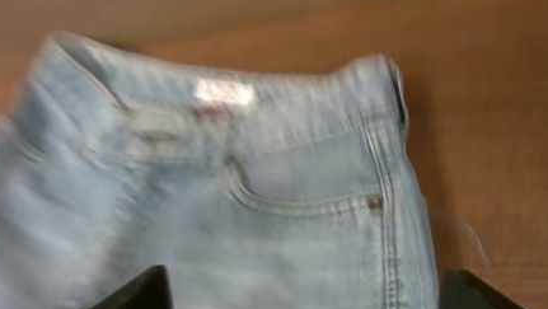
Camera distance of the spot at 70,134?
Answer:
roughly 0.40 m
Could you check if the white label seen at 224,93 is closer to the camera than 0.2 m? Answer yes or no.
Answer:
no
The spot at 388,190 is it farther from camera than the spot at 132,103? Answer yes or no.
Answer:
no
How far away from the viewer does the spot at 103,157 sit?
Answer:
roughly 0.37 m
